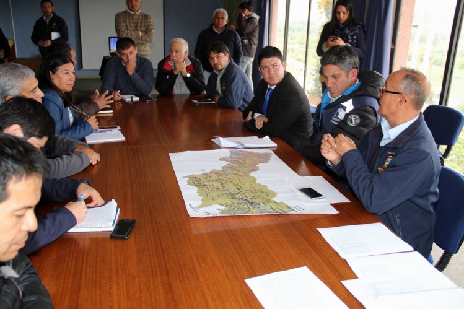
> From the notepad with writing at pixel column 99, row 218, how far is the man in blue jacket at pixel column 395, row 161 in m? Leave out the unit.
1.25
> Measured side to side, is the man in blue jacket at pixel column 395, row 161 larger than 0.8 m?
no
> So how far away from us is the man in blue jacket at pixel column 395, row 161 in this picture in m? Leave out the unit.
2.57
